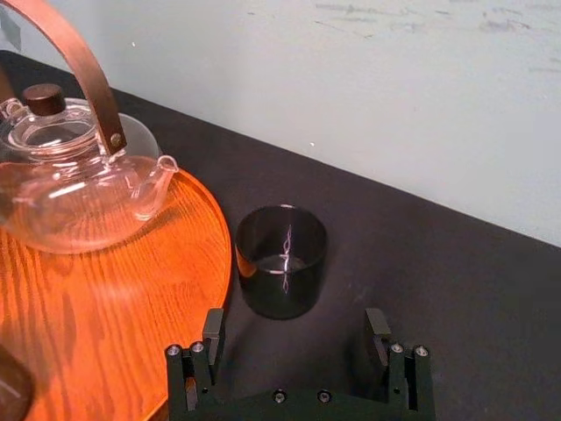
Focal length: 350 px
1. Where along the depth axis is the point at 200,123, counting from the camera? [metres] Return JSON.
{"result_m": 0.482}
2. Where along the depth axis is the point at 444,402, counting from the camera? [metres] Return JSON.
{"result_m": 0.215}
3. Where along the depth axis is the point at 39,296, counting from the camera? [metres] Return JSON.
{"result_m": 0.265}
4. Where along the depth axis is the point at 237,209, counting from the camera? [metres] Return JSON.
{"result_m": 0.348}
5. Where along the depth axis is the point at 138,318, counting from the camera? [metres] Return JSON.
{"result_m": 0.251}
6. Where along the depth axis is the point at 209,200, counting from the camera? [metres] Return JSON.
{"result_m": 0.333}
